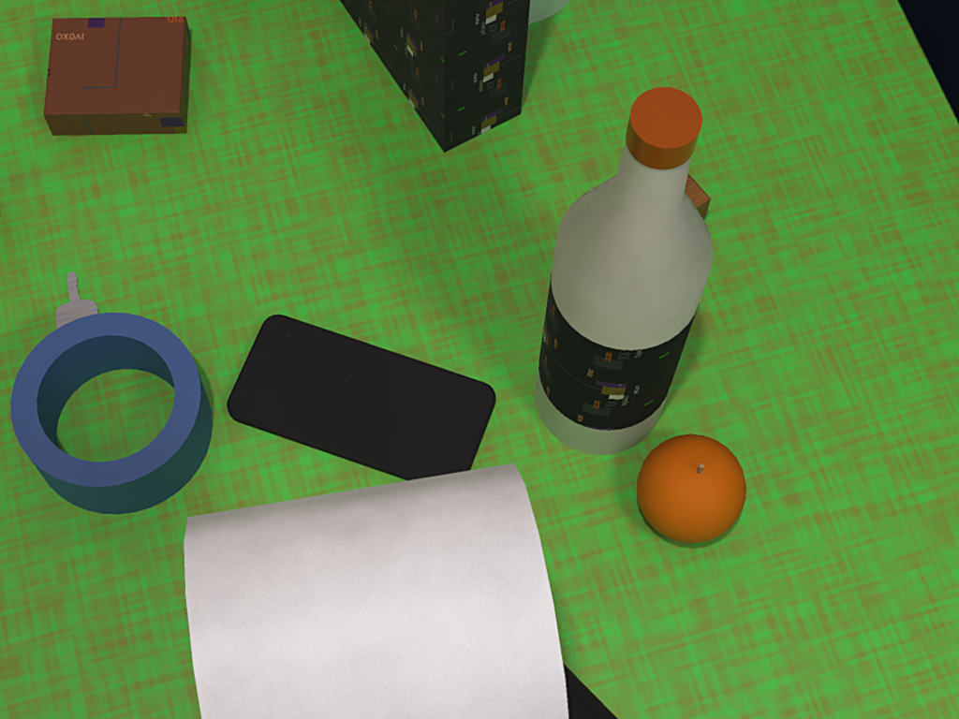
Range to the bottle at (625, 286)?
(a) 1265 mm
(b) 712 mm
(c) 400 mm
Answer: (b) 712 mm
Estimate the distance between the camera and the spot at (679, 356).
(a) 810 mm
(b) 1777 mm
Answer: (a) 810 mm
Give the 3D distance separating the box at (118, 76) and the spot at (510, 54).
(a) 146 mm
(b) 85 mm
(c) 250 mm
Answer: (c) 250 mm
Depth to the spot at (415, 80), please.
(a) 953 mm
(b) 3473 mm
(c) 1819 mm
Answer: (a) 953 mm
Is the phone at (360, 401) at less than 2000 mm from the camera?
(a) No
(b) Yes
Answer: (b) Yes
dist the spot at (679, 356) to the bottle at (625, 286)?
(a) 110 mm
(b) 55 mm
(c) 78 mm
(d) 39 mm
Answer: (a) 110 mm
